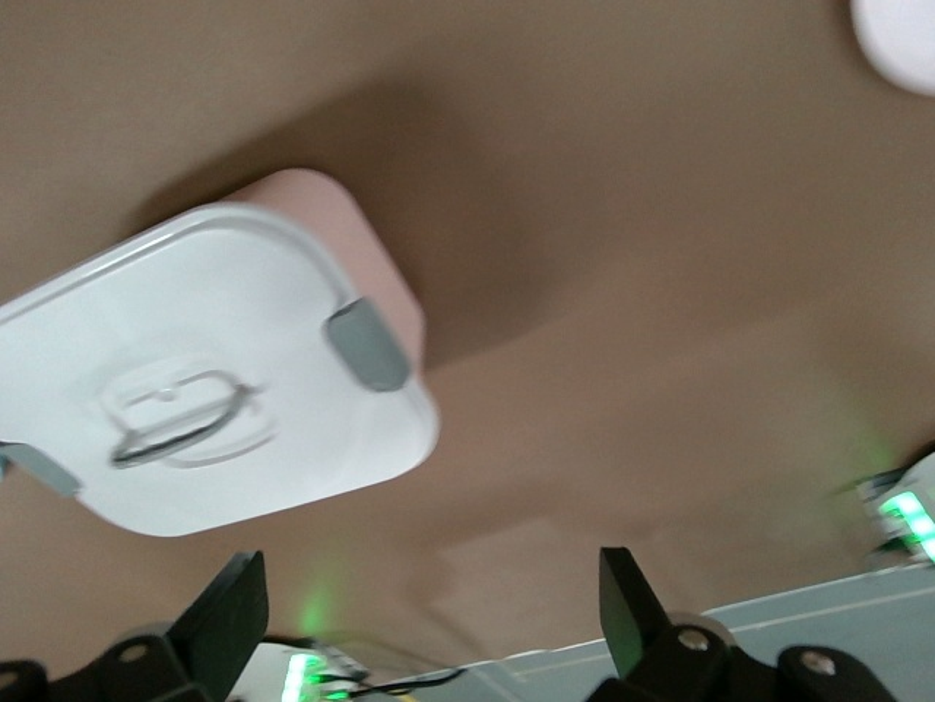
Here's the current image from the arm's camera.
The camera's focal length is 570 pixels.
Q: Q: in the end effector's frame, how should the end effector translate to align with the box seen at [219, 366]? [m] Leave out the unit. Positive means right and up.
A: -0.155, 0.026
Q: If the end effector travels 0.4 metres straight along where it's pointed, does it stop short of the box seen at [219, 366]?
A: No
